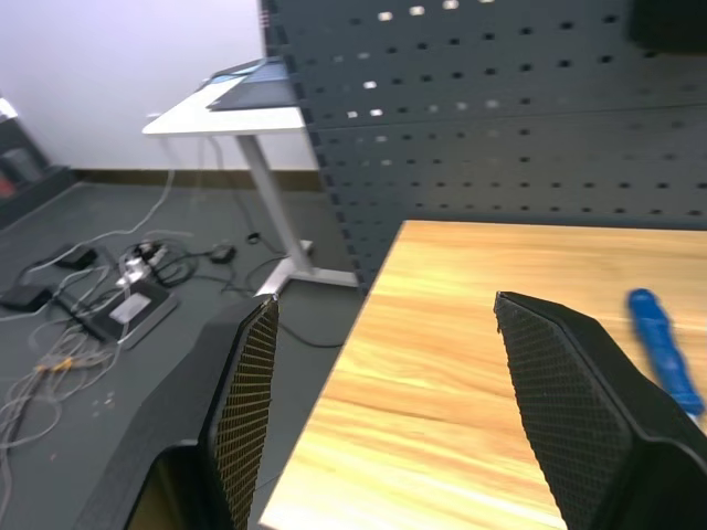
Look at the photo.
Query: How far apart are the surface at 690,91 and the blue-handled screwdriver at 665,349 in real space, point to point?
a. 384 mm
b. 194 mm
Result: b
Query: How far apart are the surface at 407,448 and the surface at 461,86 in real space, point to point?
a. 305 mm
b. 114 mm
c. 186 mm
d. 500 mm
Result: a
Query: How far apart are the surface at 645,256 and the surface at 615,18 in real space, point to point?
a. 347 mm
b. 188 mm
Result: b
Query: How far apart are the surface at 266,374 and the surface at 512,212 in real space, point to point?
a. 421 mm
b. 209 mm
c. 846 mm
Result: a
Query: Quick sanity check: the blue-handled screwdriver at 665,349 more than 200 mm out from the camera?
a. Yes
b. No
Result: a
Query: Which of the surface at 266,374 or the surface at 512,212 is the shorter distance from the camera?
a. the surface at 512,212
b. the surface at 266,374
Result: b
